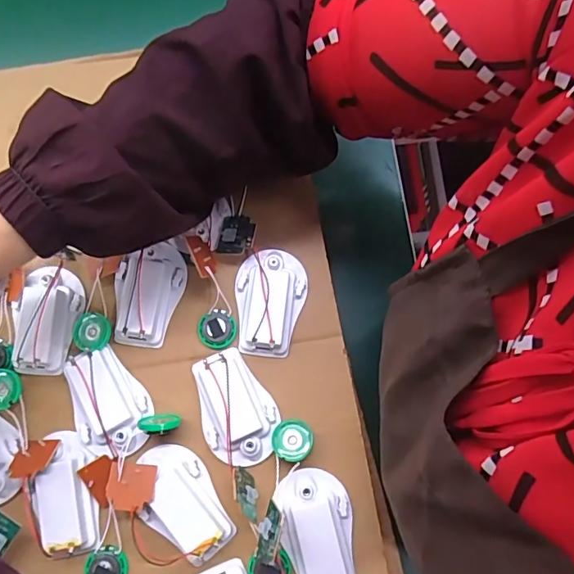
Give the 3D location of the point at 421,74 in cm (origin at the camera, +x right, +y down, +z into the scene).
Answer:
(6.6, -10.6, 24.3)

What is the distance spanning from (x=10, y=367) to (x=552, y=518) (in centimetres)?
34.0

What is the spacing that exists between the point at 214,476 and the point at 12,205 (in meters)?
0.215

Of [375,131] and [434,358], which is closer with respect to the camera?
[434,358]

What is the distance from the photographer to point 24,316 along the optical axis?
33.9 cm

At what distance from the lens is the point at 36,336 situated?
1.076ft

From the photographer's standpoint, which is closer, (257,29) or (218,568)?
(257,29)

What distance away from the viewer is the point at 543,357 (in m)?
0.206

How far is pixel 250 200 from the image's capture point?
37.0 centimetres

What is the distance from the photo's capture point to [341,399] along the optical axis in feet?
1.128

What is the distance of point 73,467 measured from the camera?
313mm

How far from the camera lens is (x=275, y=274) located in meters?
0.357

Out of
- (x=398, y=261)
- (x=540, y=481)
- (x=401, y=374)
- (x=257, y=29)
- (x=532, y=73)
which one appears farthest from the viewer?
(x=398, y=261)

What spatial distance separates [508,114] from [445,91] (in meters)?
0.034

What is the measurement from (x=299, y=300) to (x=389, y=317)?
0.236ft

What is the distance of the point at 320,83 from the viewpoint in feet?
0.908

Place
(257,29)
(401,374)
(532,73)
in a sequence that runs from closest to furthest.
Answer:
(532,73) < (257,29) < (401,374)

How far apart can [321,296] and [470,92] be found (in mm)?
170

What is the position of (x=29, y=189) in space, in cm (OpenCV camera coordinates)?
(-13.3, -5.0, 24.1)

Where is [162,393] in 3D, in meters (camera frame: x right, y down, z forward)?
(-0.092, 0.078, 0.344)

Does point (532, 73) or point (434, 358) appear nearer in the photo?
point (532, 73)

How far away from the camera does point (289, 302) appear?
1.160 ft

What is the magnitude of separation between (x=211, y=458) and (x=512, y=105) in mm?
279
